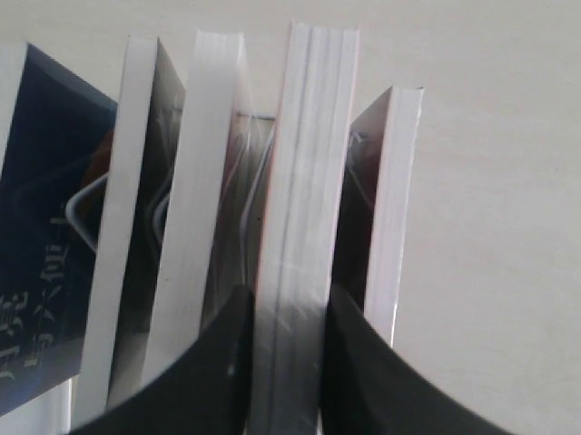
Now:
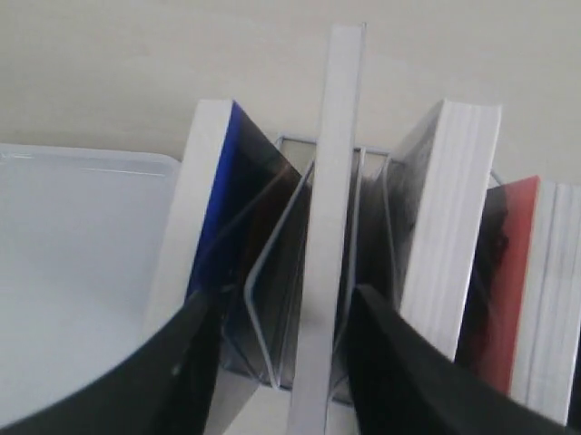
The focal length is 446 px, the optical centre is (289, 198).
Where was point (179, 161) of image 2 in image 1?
hidden
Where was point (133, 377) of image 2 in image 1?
on the gripper
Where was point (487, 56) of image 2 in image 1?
[339, 24]
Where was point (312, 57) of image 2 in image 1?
[183, 33]
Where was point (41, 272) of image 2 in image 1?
out of view
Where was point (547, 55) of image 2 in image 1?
[389, 20]
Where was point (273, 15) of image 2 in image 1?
out of view
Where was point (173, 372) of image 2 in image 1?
on the gripper
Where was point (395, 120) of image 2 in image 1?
[262, 86]
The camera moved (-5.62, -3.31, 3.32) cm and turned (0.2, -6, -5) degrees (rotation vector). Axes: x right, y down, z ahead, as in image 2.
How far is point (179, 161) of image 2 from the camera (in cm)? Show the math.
Match in image 1: hidden, so can't triangulate
Depth ≈ 36.1 cm
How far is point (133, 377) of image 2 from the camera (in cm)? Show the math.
Match in image 1: it moves with the camera, so can't triangulate
Depth ≈ 7.4 cm
